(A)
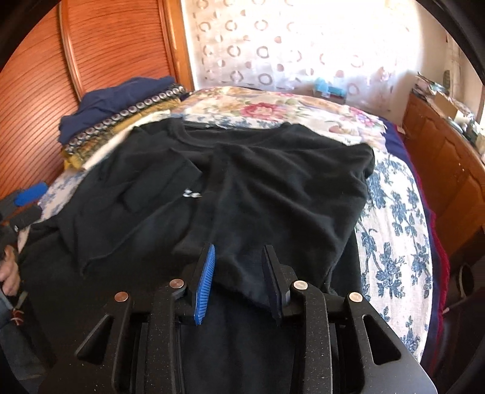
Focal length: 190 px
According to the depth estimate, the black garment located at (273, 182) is eight inches from the camera.
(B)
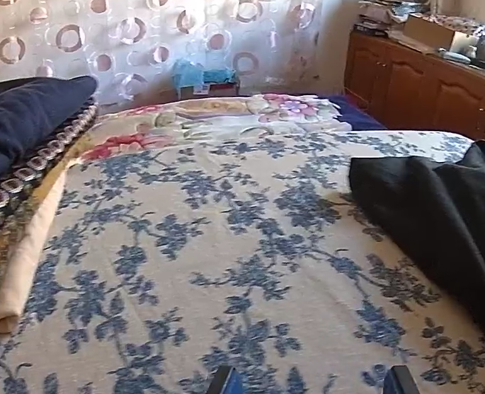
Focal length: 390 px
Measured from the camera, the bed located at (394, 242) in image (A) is five inches away.
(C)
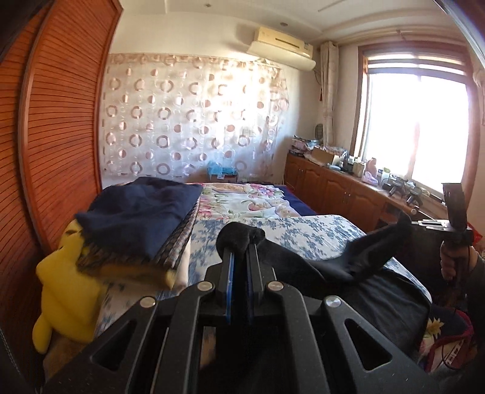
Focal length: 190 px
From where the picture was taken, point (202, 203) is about forty-eight inches away.
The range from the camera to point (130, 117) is sixty-three inches.
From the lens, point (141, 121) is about sixty-six inches away.
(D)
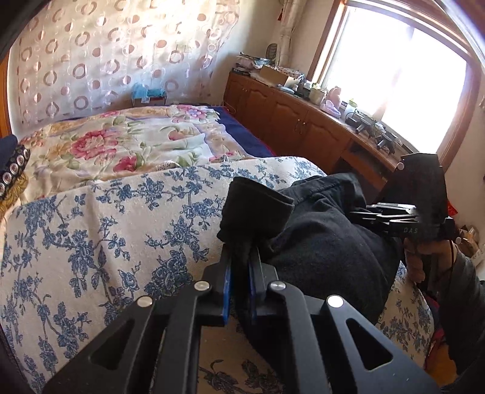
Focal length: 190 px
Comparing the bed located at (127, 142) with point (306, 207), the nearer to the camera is point (306, 207).
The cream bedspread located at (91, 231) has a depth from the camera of five inches.
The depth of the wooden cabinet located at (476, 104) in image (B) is fifty-four inches.
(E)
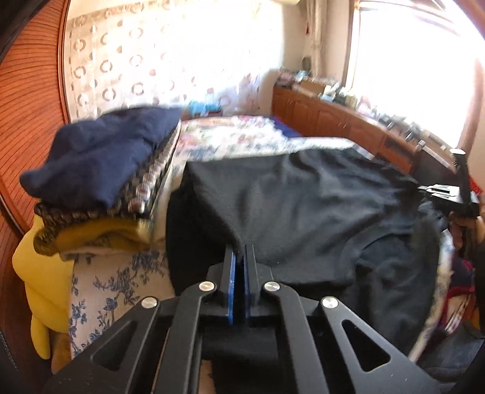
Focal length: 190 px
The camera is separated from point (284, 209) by nine inches.
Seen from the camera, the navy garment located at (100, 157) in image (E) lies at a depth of five inches.
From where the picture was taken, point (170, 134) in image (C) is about seventy-three inches away.
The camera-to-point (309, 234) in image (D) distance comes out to six inches.
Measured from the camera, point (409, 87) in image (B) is sixty-nine inches away.
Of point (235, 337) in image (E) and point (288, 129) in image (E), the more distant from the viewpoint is point (288, 129) in image (E).
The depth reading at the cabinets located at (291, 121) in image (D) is fifty-two inches.
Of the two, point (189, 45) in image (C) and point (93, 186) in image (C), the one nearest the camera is point (93, 186) in image (C).
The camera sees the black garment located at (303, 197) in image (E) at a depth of ten inches.
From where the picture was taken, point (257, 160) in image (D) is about twelve inches away.
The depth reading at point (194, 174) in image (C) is eighty-four inches.
